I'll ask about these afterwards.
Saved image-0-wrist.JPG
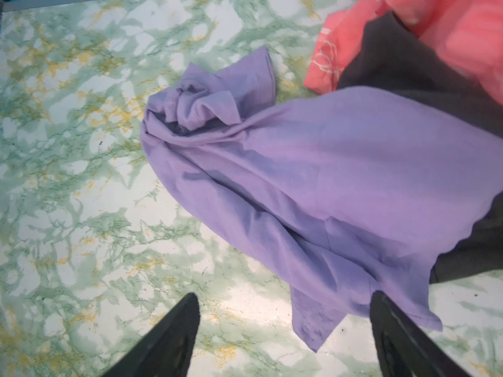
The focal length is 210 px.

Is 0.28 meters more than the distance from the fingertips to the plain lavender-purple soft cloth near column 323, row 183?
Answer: Yes.
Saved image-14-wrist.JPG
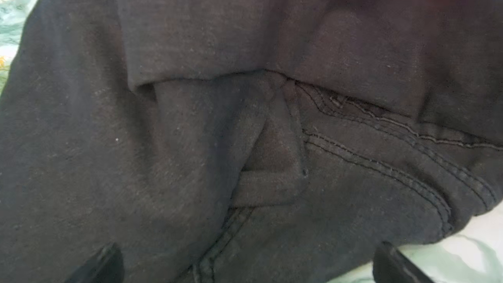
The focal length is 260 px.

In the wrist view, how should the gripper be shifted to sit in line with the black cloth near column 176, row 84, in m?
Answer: Left by 0.028 meters; up by 0.046 meters.
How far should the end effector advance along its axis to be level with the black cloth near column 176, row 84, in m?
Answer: 0.042 meters.
